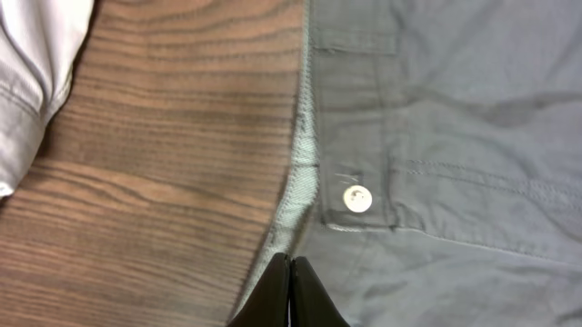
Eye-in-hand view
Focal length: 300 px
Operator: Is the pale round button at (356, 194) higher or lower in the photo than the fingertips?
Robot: higher
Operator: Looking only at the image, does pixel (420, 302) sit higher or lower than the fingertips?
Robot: lower
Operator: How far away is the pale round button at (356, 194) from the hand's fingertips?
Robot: 9.6 centimeters
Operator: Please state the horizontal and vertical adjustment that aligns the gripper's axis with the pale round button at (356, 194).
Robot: right 4.0 centimeters, down 2.4 centimeters
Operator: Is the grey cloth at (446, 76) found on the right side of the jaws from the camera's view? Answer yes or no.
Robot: yes
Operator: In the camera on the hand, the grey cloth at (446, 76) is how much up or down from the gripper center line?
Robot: up 4.1 centimeters
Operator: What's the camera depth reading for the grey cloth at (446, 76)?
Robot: 18.0 centimeters
